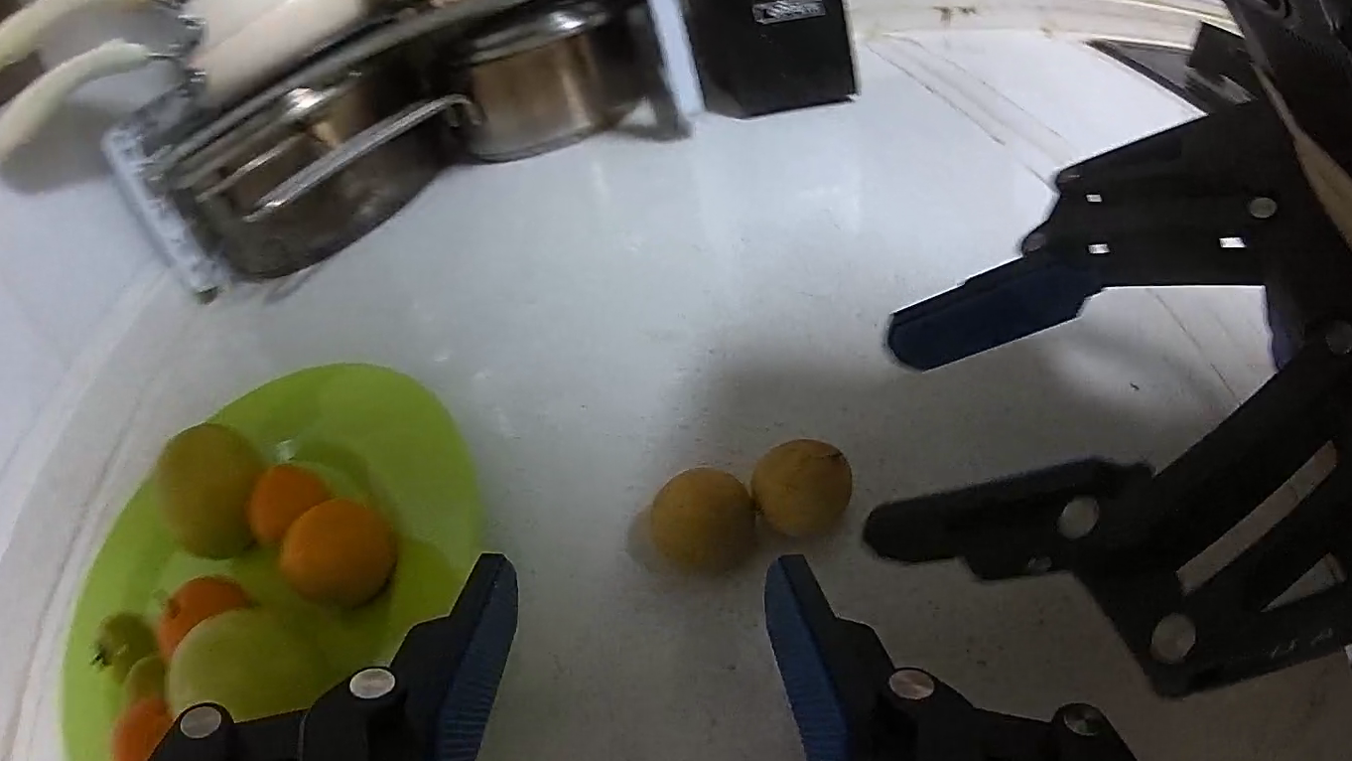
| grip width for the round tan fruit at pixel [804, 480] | 2.6 cm. |
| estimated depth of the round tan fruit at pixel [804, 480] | 14.7 cm. |
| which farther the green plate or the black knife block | The black knife block. |
